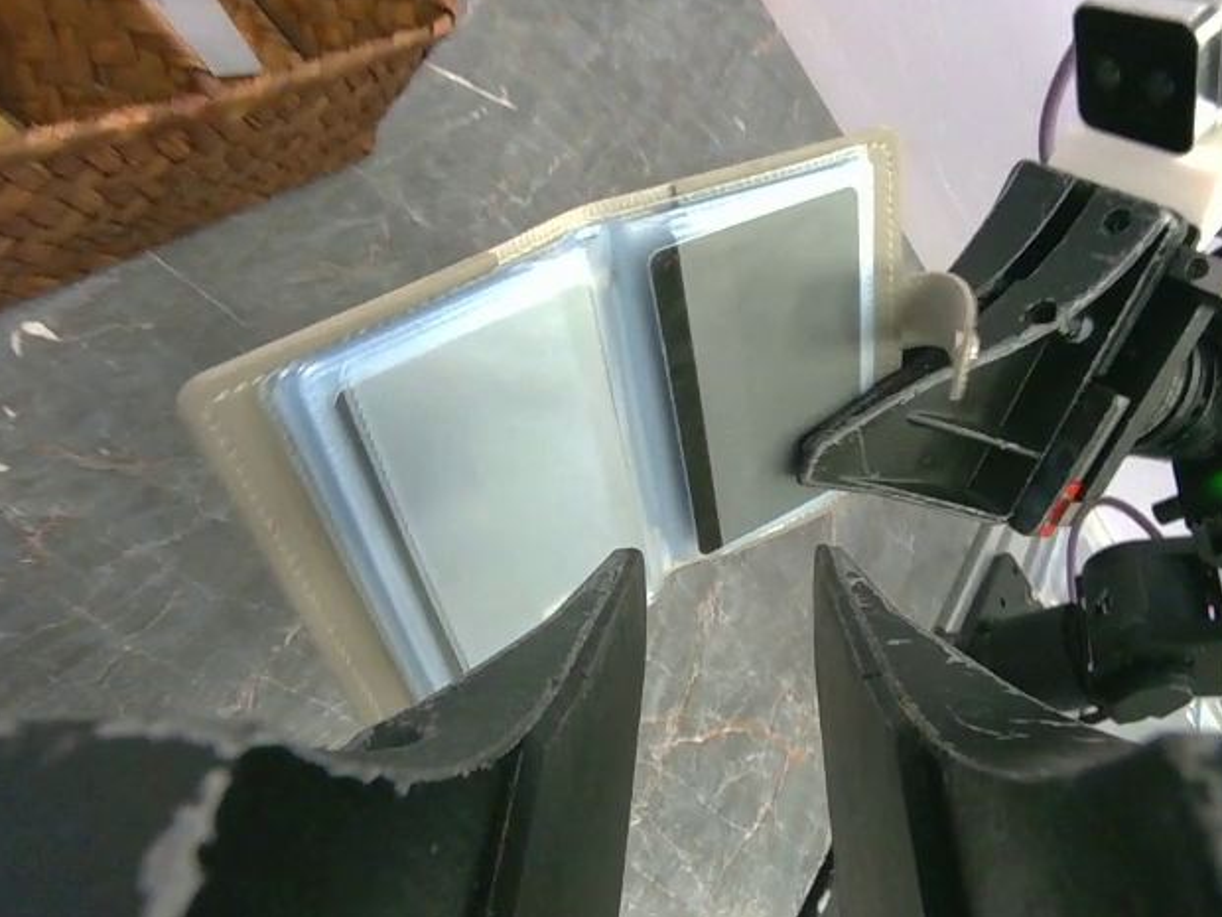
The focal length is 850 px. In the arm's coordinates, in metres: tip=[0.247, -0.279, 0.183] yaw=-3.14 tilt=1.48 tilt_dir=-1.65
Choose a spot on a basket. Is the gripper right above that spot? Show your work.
Basket: pixel (152, 148)
Going straight down, the gripper lands at: (346, 747)
Offset right in the picture ≈ -0.107 m
Offset up in the picture ≈ 0.116 m
Picture right, in the arm's axes = (cos(yaw), sin(yaw)) = (cos(-3.14), sin(-3.14)) = (-1.000, -0.002)
Picture up, in the arm's axes = (-sin(yaw), cos(yaw)) = (0.002, -1.000)
Move = offset right × picture right + offset up × picture up = -0.107 × (-1.000, -0.002) + 0.116 × (0.002, -1.000) = (0.107, -0.116) m
New position = tip + move = (0.247, -0.279) + (0.107, -0.116) = (0.354, -0.395) m
Length of the move = √(0.107² + (-0.116)²) = 0.158 m
Lined up (within 0.02 m)? 0.158 ≥ 0.02, so no
